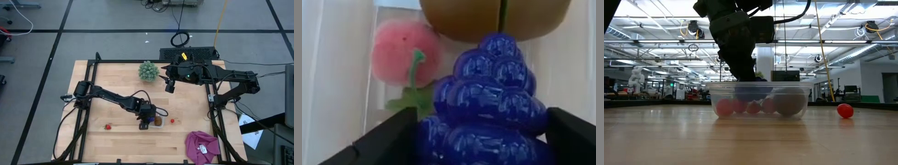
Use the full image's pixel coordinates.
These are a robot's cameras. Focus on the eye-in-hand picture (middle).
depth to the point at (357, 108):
5.8 in.
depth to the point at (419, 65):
4.9 in.
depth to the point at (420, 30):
4.9 in.
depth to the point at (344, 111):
5.8 in.
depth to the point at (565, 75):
6.1 in.
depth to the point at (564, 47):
6.1 in.
